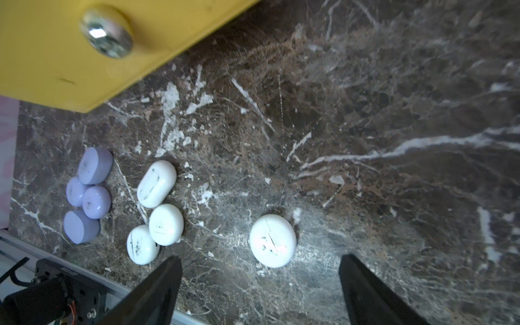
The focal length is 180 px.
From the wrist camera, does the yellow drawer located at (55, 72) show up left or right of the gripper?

My answer: left.

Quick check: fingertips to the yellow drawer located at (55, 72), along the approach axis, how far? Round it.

About 7 cm.

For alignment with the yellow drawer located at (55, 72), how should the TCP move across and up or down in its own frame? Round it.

It's 14 cm to the left and 8 cm up in the gripper's frame.

